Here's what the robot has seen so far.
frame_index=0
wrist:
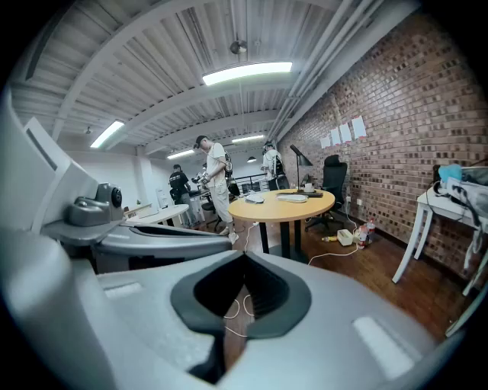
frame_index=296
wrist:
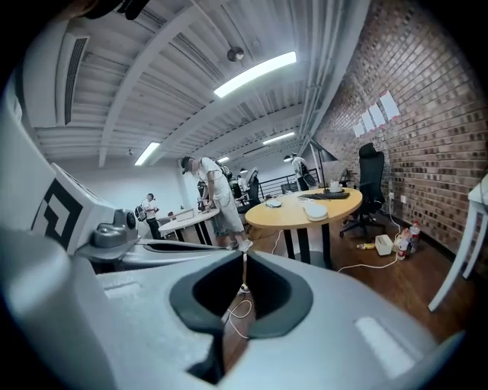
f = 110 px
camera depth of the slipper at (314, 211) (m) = 0.6
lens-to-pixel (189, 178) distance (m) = 5.1
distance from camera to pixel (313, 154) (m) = 4.8
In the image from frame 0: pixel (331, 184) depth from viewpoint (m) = 1.6
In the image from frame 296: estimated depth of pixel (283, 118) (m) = 3.1
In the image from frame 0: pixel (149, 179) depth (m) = 3.9
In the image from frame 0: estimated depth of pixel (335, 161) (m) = 1.5
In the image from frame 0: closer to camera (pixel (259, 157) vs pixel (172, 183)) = pixel (172, 183)
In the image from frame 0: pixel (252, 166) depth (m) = 5.3
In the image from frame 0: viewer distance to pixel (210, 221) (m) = 3.0
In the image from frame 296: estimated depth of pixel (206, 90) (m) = 1.8
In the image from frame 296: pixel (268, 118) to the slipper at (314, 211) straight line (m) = 3.5
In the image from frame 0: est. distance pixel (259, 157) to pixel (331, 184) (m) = 4.0
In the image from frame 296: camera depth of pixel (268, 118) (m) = 3.1
